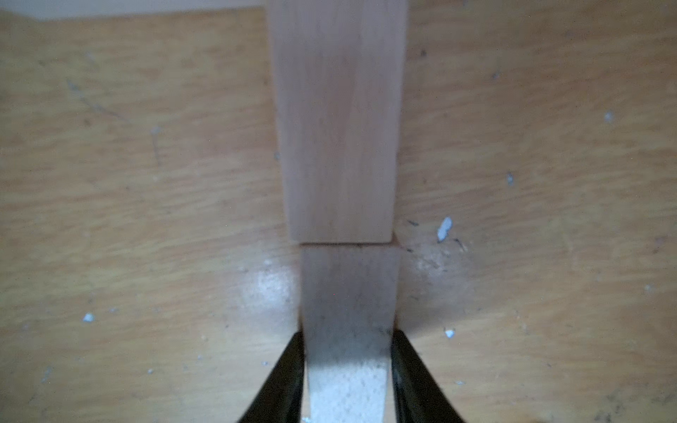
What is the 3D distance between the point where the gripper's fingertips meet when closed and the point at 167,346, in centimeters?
7.3

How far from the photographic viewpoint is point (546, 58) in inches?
2.50

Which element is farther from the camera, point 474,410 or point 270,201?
point 474,410

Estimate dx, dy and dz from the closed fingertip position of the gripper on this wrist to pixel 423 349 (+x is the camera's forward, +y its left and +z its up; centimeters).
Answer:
(0.4, -3.3, -0.4)

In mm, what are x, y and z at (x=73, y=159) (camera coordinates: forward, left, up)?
(72, 82, 14)

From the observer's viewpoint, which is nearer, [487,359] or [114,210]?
[114,210]

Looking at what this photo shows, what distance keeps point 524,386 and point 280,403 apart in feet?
0.367

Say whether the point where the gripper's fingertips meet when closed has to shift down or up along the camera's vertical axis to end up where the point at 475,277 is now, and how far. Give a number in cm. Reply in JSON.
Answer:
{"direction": "up", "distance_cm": 2.7}

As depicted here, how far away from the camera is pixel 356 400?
9.4cm

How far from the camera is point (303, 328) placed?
0.086m

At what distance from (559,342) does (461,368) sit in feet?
0.135

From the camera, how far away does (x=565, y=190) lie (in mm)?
76

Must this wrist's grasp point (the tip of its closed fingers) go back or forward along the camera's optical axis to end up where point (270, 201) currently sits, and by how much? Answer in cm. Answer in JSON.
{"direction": "back", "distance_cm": 1.9}

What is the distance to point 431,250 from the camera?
83 mm

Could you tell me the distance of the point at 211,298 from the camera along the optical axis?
0.089m

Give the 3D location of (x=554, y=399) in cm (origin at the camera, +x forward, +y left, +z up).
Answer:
(11.1, -10.0, -8.3)

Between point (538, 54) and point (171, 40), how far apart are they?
0.097 meters

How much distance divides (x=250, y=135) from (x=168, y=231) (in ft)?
0.142

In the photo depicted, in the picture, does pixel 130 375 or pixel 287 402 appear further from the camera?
pixel 130 375

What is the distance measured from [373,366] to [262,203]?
2.77 inches

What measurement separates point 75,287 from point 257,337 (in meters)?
0.068

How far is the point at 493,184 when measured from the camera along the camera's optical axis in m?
0.075

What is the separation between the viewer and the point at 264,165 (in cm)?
7.3

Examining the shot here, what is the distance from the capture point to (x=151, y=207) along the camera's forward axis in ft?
0.252

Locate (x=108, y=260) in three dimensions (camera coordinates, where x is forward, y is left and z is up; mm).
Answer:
(84, 83, -17)
